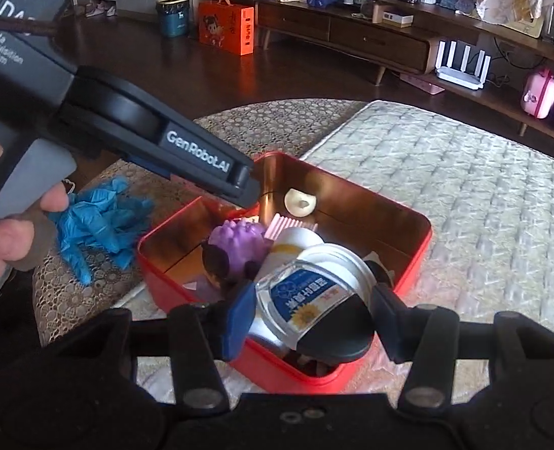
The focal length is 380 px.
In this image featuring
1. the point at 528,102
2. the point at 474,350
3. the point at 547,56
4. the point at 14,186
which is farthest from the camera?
the point at 528,102

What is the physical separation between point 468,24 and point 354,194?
1.512 metres

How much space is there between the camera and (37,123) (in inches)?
4.41

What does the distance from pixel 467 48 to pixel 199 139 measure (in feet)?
5.978

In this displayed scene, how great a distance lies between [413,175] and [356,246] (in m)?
0.159

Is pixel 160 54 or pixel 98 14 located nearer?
pixel 160 54

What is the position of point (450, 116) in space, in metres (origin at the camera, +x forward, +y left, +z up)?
(1.644, -0.836, 0.525)

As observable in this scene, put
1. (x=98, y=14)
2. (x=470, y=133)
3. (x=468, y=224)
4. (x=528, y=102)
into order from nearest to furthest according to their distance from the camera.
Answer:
(x=468, y=224)
(x=470, y=133)
(x=528, y=102)
(x=98, y=14)

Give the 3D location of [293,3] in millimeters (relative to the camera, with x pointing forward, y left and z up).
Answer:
(1894, -70, 1257)

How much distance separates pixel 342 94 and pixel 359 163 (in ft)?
4.602

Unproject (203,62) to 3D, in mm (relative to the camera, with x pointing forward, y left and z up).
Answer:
(2091, 458, 964)

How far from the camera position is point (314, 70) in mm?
1958

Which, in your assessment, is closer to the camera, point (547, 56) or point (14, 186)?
point (14, 186)

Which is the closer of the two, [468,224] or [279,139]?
[468,224]

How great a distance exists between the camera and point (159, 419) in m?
0.052

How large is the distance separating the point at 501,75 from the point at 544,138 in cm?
39.5

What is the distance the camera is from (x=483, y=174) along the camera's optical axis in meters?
0.458

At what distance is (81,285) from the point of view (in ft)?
1.086

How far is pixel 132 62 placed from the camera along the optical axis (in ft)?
7.118

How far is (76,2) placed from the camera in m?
3.842

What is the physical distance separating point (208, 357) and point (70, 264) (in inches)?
13.14

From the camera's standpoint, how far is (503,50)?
1.492 metres

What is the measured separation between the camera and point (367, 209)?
0.342 metres
